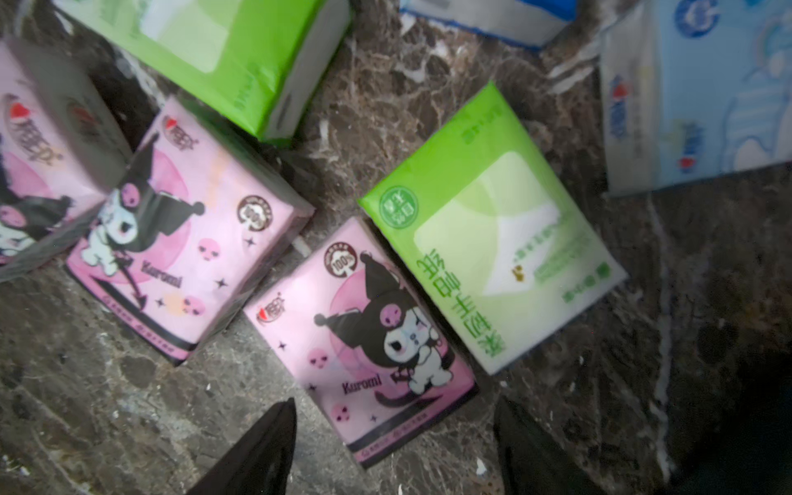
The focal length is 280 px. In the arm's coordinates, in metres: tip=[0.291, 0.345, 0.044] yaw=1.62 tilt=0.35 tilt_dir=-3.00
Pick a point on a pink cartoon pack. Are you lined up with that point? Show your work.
Pink cartoon pack: pixel (360, 343)
Going straight down, the gripper lands at: (394, 406)
Gap right in the picture ≈ -0.012 m
Gap up in the picture ≈ 0.022 m
Picture right, in the arm's axes = (cos(yaw), sin(yaw)) = (cos(1.62), sin(1.62)) = (-0.049, 0.999)
Picture up, in the arm's axes = (-sin(yaw), cos(yaw)) = (-0.999, -0.049)
Move = gap right × picture right + gap up × picture up = -0.012 × (-0.049, 0.999) + 0.022 × (-0.999, -0.049) = (-0.021, -0.013) m
New position = tip + move = (0.291, 0.345) + (-0.021, -0.013) = (0.270, 0.332) m
Distance to move = √((-0.021)² + (-0.013)²) = 0.025 m
Lined up (within 0.02 m)? 0.025 ≥ 0.02, so no
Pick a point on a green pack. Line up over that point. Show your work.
Green pack: pixel (492, 227)
Going straight down, the gripper lands at: (394, 406)
Gap right in the picture ≈ 0.030 m
Gap up in the picture ≈ 0.060 m
Picture right, in the arm's axes = (cos(yaw), sin(yaw)) = (cos(1.62), sin(1.62)) = (-0.049, 0.999)
Picture up, in the arm's axes = (-sin(yaw), cos(yaw)) = (-0.999, -0.049)
Move = gap right × picture right + gap up × picture up = 0.030 × (-0.049, 0.999) + 0.060 × (-0.999, -0.049) = (-0.061, 0.027) m
New position = tip + move = (0.291, 0.345) + (-0.061, 0.027) = (0.230, 0.372) m
Distance to move = √((-0.061)² + 0.027²) = 0.067 m
Lined up already (within 0.02 m)? 0.067 ≥ 0.02, so no
